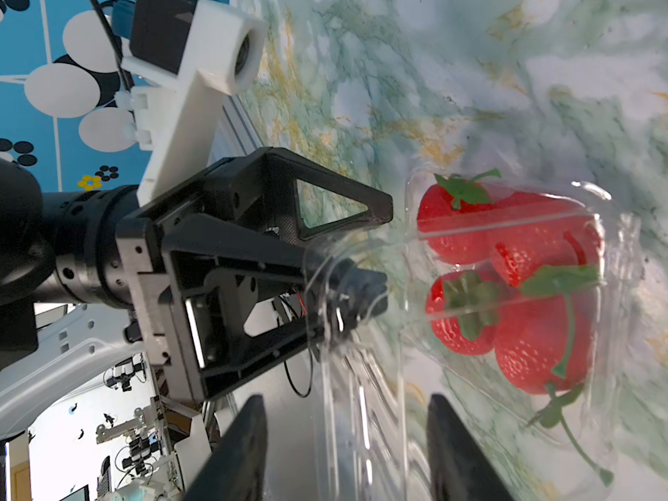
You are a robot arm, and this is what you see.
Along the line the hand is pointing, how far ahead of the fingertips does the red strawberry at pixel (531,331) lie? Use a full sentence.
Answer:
Along the gripper's pointing direction, the red strawberry at pixel (531,331) lies ahead of the fingertips by 2.0 in.
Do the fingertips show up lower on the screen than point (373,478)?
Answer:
No.
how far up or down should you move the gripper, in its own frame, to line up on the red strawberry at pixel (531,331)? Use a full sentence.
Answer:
For the arm to point straight at the red strawberry at pixel (531,331), its up/down shift in the end effector's frame is 0.9 in down.
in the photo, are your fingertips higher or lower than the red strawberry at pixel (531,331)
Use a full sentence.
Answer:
In the photo, the fingertips appear lower than the red strawberry at pixel (531,331).
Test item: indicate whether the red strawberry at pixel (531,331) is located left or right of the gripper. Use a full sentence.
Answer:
In this image, the red strawberry at pixel (531,331) sits on the gripper's right.
